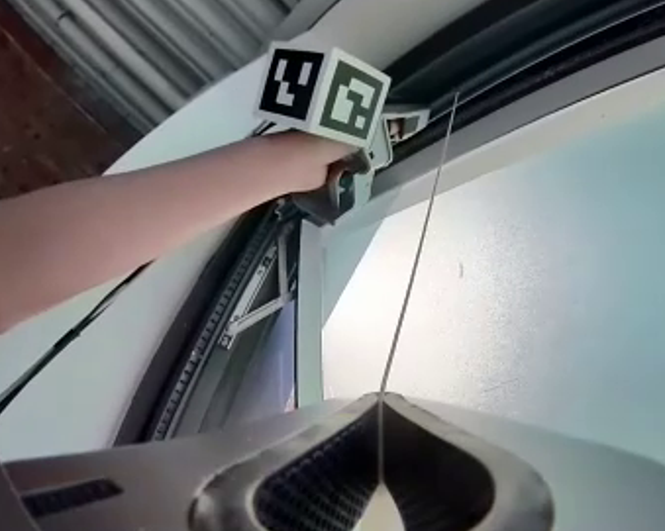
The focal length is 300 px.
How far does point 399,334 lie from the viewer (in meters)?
0.419

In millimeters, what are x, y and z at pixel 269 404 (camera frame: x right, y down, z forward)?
(-120, 256, 529)

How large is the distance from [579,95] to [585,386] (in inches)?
13.92

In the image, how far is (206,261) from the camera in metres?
0.549

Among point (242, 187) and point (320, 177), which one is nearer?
point (242, 187)

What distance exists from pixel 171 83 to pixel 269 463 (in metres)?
2.074

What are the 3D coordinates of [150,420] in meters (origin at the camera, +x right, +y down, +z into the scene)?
(-0.262, 0.217, 0.375)

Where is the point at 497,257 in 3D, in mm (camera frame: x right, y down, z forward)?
(204, -8, 332)

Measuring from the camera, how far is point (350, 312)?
0.508 meters

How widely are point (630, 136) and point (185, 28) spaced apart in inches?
78.07

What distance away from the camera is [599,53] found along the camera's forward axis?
0.210 metres

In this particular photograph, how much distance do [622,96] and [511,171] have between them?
18.0 centimetres

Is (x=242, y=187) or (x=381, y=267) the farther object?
(x=381, y=267)

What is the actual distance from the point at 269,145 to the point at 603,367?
381 mm

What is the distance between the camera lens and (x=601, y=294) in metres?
0.231

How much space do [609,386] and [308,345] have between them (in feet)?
1.483

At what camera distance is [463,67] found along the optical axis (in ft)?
0.996

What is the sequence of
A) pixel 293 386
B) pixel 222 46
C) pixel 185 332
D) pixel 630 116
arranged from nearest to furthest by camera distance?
pixel 630 116
pixel 185 332
pixel 293 386
pixel 222 46

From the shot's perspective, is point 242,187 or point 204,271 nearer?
point 242,187

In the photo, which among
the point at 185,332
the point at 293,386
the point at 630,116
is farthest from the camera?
the point at 293,386

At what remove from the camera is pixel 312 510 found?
0.074 m

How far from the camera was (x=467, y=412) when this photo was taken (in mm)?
317

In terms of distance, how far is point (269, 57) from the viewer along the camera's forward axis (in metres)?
0.207
